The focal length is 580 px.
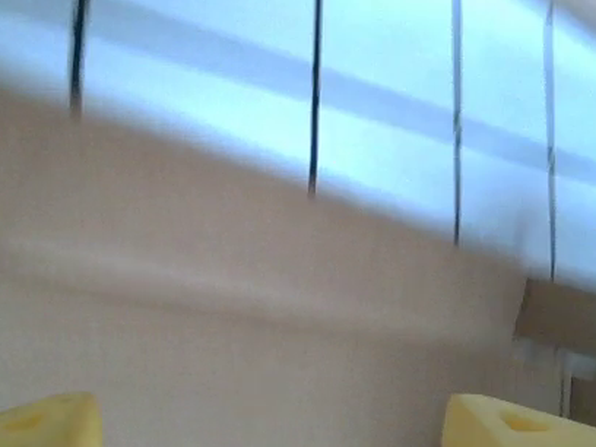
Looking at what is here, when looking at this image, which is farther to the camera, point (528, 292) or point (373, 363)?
point (528, 292)

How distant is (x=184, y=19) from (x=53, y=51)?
0.050m

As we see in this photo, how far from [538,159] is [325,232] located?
0.185 m

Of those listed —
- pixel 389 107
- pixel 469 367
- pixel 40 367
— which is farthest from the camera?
pixel 469 367

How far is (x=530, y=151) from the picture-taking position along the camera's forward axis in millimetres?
353

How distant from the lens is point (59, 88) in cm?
17.0

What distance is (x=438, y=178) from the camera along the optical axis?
0.956 ft

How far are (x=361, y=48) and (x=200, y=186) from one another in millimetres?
108

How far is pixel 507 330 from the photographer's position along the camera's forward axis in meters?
0.324

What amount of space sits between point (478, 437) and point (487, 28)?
0.295 m

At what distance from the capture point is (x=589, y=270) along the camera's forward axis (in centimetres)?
39.4

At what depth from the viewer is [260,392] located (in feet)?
0.700

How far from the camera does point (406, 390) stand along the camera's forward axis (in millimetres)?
267

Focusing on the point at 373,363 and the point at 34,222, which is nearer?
the point at 34,222

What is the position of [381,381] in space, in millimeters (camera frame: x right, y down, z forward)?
(36, 69, 257)

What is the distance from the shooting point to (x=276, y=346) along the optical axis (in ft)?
0.721

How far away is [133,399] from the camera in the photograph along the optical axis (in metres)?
0.181

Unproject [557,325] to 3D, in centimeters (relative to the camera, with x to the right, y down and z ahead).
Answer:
(14.3, 5.6, 32.9)

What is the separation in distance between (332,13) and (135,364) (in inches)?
6.49

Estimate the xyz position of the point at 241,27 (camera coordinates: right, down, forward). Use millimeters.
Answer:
(-21, -75, 217)

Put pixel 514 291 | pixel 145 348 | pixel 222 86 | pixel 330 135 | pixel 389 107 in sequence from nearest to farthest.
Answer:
pixel 145 348, pixel 222 86, pixel 330 135, pixel 389 107, pixel 514 291

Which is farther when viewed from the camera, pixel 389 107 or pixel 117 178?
pixel 389 107

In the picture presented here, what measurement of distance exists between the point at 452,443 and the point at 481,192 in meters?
0.241
